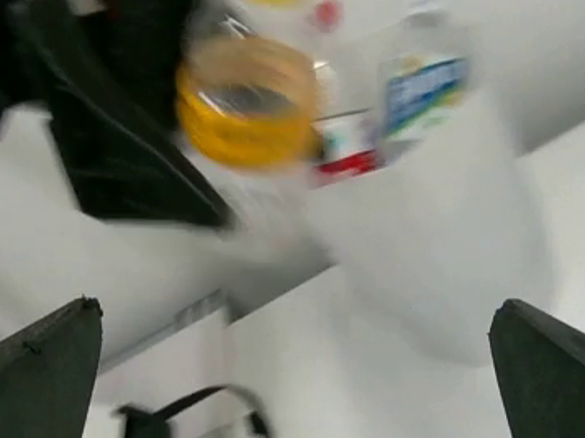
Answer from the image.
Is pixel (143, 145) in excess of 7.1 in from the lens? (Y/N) Y
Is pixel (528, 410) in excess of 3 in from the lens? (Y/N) Y
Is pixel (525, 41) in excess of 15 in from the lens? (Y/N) Y
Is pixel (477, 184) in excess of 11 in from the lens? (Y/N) Y
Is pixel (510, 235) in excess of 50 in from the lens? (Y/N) N
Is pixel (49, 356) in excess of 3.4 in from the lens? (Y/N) Y
